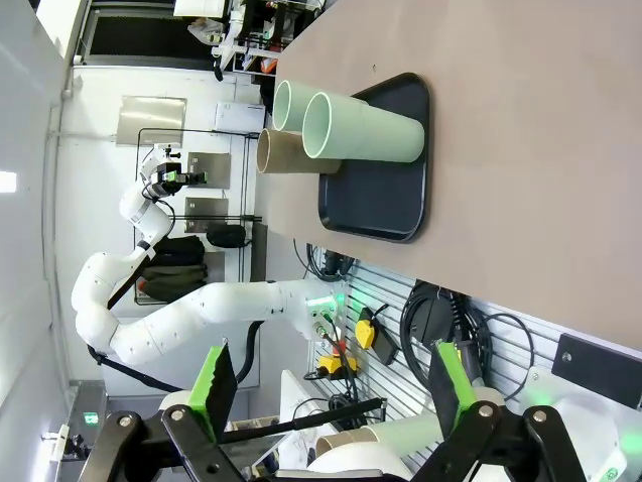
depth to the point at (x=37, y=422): 2.39 metres
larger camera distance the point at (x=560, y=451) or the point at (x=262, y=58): the point at (x=262, y=58)
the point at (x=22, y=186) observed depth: 2.43 metres
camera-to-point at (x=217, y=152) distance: 4.09 metres
